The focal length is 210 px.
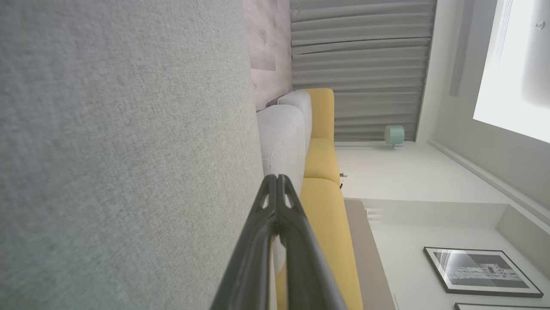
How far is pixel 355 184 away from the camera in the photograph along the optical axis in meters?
2.233

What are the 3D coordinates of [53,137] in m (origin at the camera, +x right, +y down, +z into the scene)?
(-0.091, -0.011, 0.082)

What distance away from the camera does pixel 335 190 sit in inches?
62.51

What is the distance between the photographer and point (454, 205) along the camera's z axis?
5.997 feet

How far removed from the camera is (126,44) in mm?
114

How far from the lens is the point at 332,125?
2869 millimetres

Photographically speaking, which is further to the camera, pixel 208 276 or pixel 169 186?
pixel 208 276

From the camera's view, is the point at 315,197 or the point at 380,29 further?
the point at 380,29

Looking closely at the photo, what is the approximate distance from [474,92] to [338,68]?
69.90 inches

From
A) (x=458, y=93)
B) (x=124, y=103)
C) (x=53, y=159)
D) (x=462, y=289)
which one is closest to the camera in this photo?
(x=53, y=159)

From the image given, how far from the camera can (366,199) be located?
1.963 metres

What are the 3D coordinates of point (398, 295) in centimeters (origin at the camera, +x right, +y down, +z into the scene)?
(81.4, 86.0, 134.1)

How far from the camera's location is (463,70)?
2.653m

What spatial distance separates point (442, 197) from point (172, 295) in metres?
2.400

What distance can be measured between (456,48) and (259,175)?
387.5 centimetres

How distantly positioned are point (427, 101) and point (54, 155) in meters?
4.045

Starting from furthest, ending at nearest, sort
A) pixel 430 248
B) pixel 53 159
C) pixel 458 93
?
pixel 458 93, pixel 430 248, pixel 53 159

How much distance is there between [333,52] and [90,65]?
144.81 inches

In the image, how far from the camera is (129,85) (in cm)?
11.4

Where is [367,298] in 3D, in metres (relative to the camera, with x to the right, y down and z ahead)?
(0.496, 0.717, 1.098)

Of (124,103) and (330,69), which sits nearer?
(124,103)

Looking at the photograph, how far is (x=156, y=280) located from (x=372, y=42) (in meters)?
3.807

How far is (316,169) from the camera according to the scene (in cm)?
187.2
